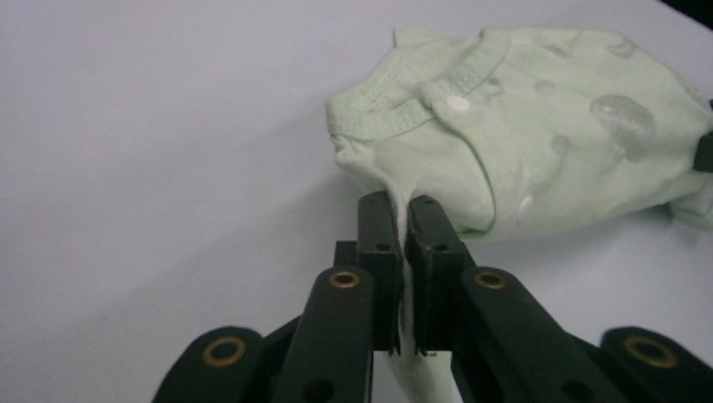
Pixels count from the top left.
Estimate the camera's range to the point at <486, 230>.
~0.117m
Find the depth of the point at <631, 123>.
~0.133m
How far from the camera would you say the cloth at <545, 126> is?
~0.122m
